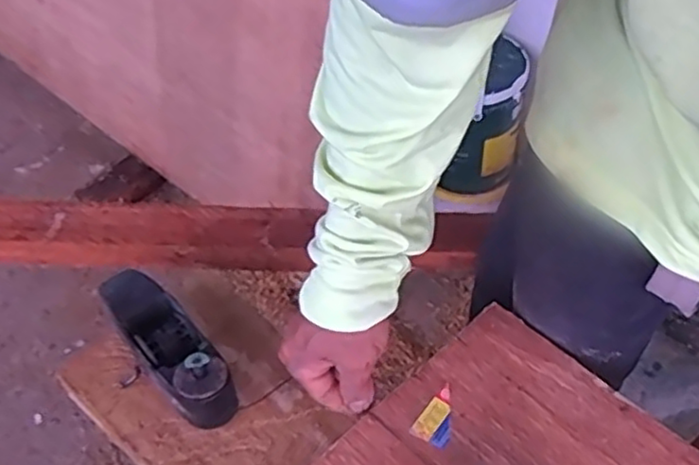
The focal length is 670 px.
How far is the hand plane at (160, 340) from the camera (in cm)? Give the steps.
Edge pixels: (116, 273), (230, 421)
Physical span: about 14.3 cm
Span in the image = sqrt((230 - 116)^2 + (421 - 273)^2) = 187 px
Distance from the camera = focal length * physical span / span in the image = 670 * 14.3 / 187 = 51.2 cm
